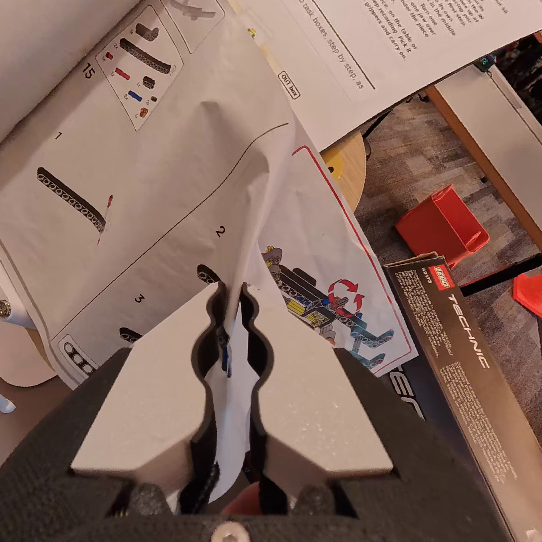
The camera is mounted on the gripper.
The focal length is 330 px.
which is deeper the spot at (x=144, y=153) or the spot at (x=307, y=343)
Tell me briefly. Probably the spot at (x=144, y=153).
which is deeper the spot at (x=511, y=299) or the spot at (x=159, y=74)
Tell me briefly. Probably the spot at (x=511, y=299).
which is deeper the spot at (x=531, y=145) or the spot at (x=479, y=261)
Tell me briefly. Probably the spot at (x=479, y=261).
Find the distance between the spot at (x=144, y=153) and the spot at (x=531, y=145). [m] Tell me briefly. Close to 1.81 metres.
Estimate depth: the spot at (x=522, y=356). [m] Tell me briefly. 2.30 metres.
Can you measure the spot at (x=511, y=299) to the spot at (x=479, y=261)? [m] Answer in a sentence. I get 0.36 metres.
